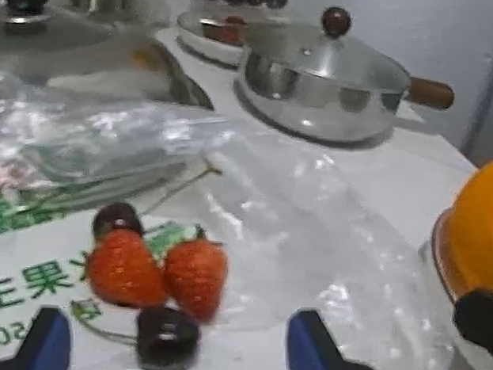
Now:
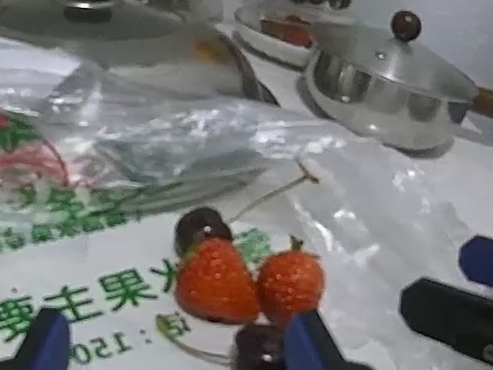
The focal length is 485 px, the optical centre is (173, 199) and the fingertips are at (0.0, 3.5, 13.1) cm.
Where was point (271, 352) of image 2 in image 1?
[170, 331]
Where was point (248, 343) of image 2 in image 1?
[149, 324]
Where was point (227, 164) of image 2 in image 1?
[137, 162]
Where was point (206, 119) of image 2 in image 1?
[114, 121]
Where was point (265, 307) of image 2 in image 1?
[172, 291]
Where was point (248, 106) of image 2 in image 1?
[155, 107]
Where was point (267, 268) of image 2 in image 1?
[169, 256]
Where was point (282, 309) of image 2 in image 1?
[185, 293]
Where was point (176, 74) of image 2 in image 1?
[109, 81]
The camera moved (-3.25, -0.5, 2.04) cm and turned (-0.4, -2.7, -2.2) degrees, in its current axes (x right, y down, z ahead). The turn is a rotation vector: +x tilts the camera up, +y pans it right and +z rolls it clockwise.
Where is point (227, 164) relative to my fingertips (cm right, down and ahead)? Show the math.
Same point in image 1: (137, 162)
Lens distortion: small
Corrected for the turn = (137, 162) rotated by (0.4, 2.7, 2.2) degrees = (161, 158)
Parallax in x = 161 - 227 = -66 px
Pixels from centre = 161 - 173 = -12 px
Depth = (focal length · move right - pixels from centre · move ahead) / parallax = (485 · (-3.25) - (-12) · 2.04) / (-66) = (-1576.25 - (-24.48)) / (-66) = -1551.77 / (-66) = 23.5 cm
Right of the camera = (x - centre x) · depth / focal length = (227 - 173) · 23.5 / 485 = 2.6 cm
Down from the camera = (y - centre y) · depth / focal length = (164 - 199) · 23.5 / 485 = -1.7 cm
From the fingertips = (right, down, depth) - fingertips = (2.6, -1.7, 23.5) - (0.0, 3.5, 13.1) = (2.6, -5.2, 10.4) cm
Between the fingers? no
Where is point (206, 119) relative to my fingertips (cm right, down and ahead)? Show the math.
Same point in image 1: (114, 121)
Lens distortion: small
Corrected for the turn = (114, 121) rotated by (0.4, 2.7, 2.2) degrees = (140, 116)
Parallax in x = 140 - 206 = -66 px
Pixels from centre = 140 - 173 = -33 px
Depth = (focal length · move right - pixels from centre · move ahead) / parallax = (485 · (-3.25) - (-33) · 2.04) / (-66) = (-1576.25 - (-67.32)) / (-66) = -1508.93 / (-66) = 22.9 cm
Right of the camera = (x - centre x) · depth / focal length = (206 - 173) · 22.9 / 485 = 1.6 cm
Down from the camera = (y - centre y) · depth / focal length = (119 - 199) · 22.9 / 485 = -3.8 cm
From the fingertips = (right, down, depth) - fingertips = (1.6, -3.8, 22.9) - (0.0, 3.5, 13.1) = (1.6, -7.3, 9.8) cm
Between the fingers? no
